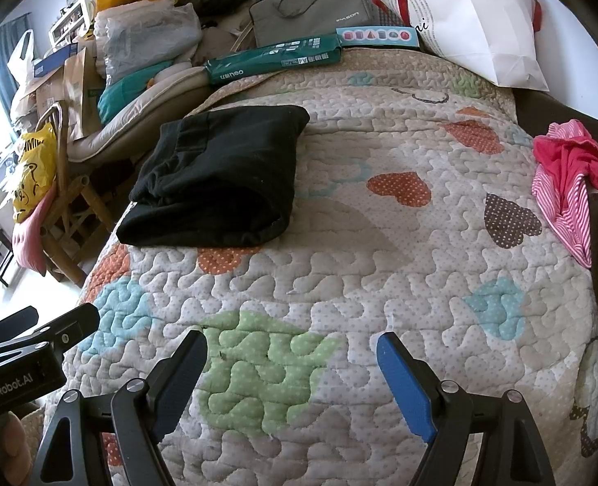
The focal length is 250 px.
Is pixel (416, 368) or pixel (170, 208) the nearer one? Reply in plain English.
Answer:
Between pixel (416, 368) and pixel (170, 208), the one that comes first in depth is pixel (416, 368).
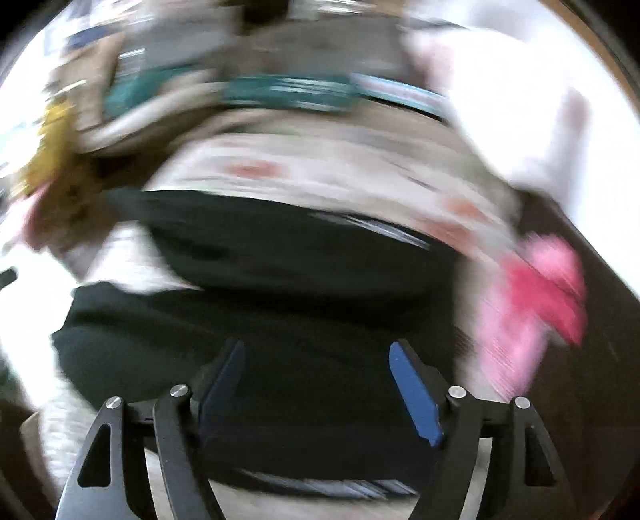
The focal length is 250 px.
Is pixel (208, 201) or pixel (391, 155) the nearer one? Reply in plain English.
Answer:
Between pixel (208, 201) and pixel (391, 155), the one that comes first in depth is pixel (208, 201).
